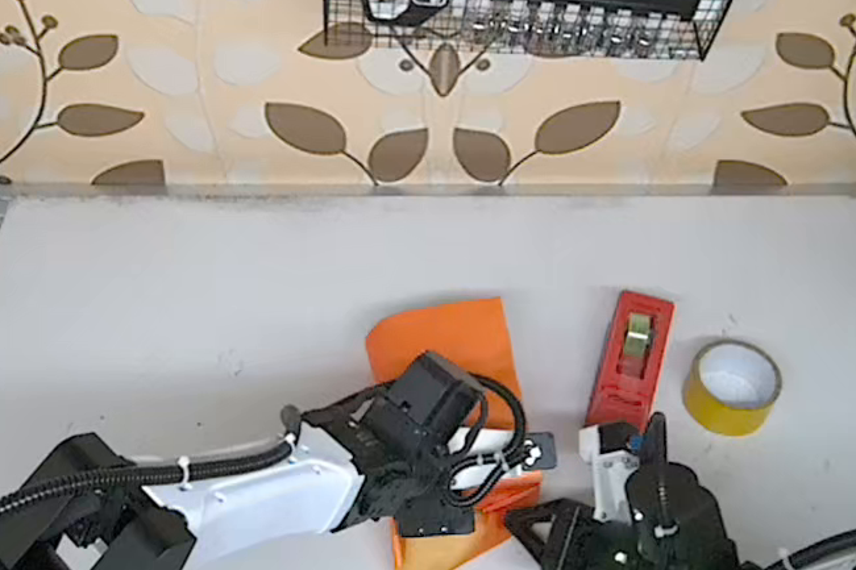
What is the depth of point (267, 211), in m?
1.214
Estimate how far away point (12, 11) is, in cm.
106.5
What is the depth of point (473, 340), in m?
1.020
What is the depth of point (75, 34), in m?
1.102
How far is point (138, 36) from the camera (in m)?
1.089
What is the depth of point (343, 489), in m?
0.640
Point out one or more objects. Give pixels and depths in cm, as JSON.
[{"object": "yellow tape roll", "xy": [731, 386], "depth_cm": 103.1}]
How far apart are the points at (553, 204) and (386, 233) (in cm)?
21.2
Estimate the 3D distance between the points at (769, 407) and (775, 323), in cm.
14.8
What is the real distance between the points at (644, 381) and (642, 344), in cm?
3.8
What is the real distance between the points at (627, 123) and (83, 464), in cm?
85.4
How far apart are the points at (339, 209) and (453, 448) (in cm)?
52.7
